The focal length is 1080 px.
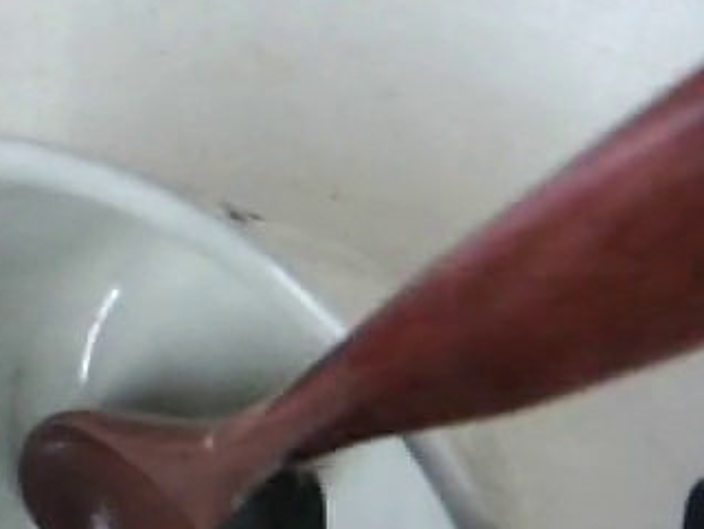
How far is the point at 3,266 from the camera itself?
168 millimetres

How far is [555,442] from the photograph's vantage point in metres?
0.160

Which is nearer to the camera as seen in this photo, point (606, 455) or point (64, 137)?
point (606, 455)

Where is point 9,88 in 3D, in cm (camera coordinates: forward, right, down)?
(18.9, -5.6, -2.9)

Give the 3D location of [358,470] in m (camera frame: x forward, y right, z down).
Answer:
(0.173, 0.001, 0.033)

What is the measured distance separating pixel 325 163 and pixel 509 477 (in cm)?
5.6

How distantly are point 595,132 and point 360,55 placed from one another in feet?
0.115

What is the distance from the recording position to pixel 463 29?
144 mm

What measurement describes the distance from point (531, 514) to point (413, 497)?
1.9cm

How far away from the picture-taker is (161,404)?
0.594 feet

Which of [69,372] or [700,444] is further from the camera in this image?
[69,372]

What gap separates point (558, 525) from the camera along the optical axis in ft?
0.543

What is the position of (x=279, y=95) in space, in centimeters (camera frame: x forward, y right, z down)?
(16.1, -1.0, -2.5)

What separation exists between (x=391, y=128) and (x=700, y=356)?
0.054 meters

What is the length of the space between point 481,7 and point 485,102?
0.49 inches

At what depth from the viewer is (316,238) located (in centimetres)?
16.7

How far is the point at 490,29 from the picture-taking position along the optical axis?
142mm

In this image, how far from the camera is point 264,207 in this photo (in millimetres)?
171

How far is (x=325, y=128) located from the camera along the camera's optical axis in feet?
0.524
